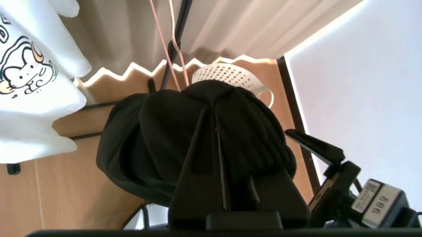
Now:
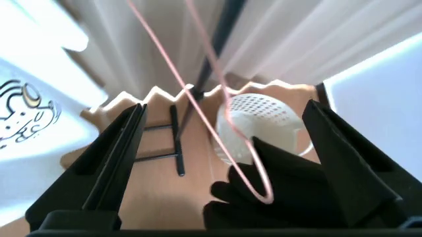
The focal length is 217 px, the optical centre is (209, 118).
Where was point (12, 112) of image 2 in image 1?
[25, 63]
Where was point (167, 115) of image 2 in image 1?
[145, 88]
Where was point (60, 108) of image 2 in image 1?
[57, 68]
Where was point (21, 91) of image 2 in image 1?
[30, 46]
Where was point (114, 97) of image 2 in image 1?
[94, 73]
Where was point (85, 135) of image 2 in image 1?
[76, 99]
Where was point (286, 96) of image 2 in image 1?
[252, 69]
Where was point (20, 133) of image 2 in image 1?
[28, 85]
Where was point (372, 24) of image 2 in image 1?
[313, 0]
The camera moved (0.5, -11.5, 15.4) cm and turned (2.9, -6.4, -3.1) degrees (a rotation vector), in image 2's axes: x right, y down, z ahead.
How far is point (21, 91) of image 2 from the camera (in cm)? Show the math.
Same point in image 1: (30, 46)
Lens distortion: small
Corrected for the turn = (30, 46) rotated by (-2.9, 6.4, 3.1) degrees = (73, 55)
Shift in x = 73 - 21 = 52 px
Pixels from centre = 73 - 209 = -136 px
Depth = (focal length * move right - pixels from centre * move ahead) / shift = (217 * 0.5 - (-136) * 15.4) / 52 = (108.5 - (-2094.4)) / 52 = 2202.9 / 52 = 42.4 cm
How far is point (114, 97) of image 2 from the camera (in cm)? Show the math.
Same point in image 1: (94, 73)
Lens distortion: small
Corrected for the turn = (94, 73) rotated by (-2.9, 6.4, 3.1) degrees = (126, 81)
Shift in y = 81 - 97 = -16 px
Pixels from centre = 81 - 118 = -37 px
Depth = (focal length * move down - pixels from centre * move ahead) / shift = (217 * (-11.5) - (-37) * 15.4) / (-16) = (-2495.5 - (-569.8)) / (-16) = -1925.7 / (-16) = 120.4 cm
